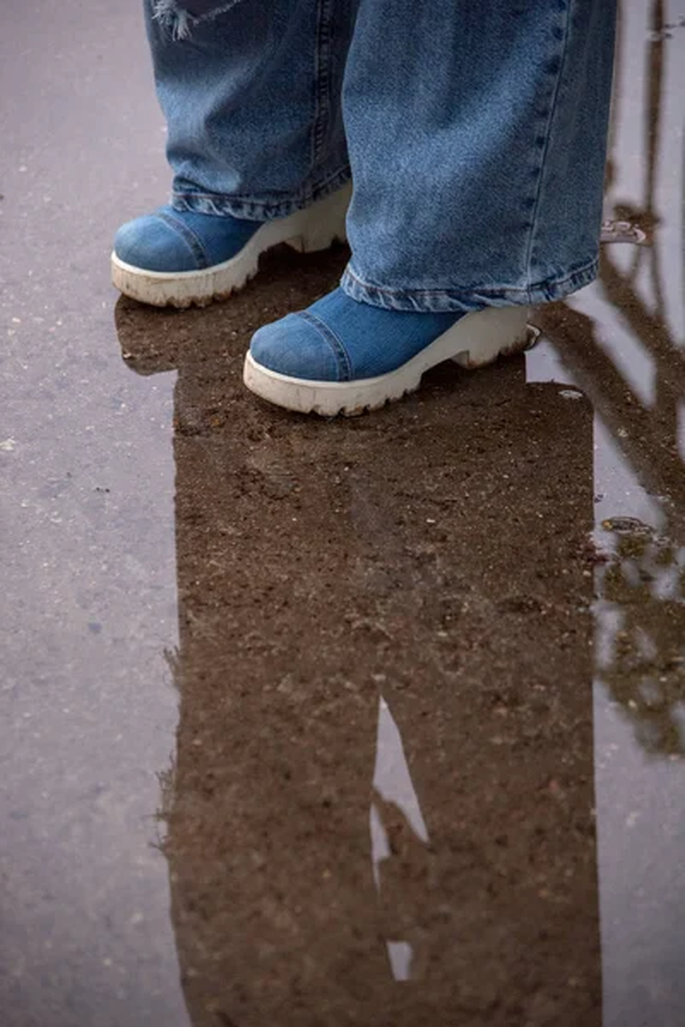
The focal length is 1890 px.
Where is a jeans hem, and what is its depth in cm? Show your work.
Pixel: (468, 295)
Opposite edges: (351, 298), (595, 278)
Span in pixels = sqrt((595 - 351)^2 + (298 - 278)^2) = 245 px
Physical span ≈ 21.2 cm
Depth = focal length * physical span / span in pixels = 1890 * 21.2 / 245 = 163.5 cm
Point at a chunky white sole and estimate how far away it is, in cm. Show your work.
Pixel: (406, 379)
Opposite edges: (266, 399), (530, 331)
Span in pixels = sqrt((530 - 266)^2 + (399 - 331)^2) = 273 px
Physical span ≈ 24.1 cm
Depth = focal length * physical span / span in pixels = 1890 * 24.1 / 273 = 166.8 cm
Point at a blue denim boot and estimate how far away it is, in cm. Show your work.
Pixel: (369, 351)
Opposite edges: (245, 372), (526, 327)
Span in pixels = sqrt((526 - 245)^2 + (372 - 327)^2) = 285 px
Physical span ≈ 24.7 cm
Depth = focal length * physical span / span in pixels = 1890 * 24.7 / 285 = 163.8 cm
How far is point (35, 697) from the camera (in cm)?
139.0
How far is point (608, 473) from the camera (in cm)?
158.4
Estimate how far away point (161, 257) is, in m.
1.748
